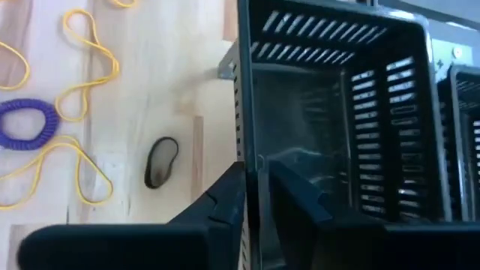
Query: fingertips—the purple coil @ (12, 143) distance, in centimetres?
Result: 25cm.
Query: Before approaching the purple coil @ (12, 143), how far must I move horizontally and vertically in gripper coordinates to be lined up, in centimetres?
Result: 22cm to the left / 3cm down.
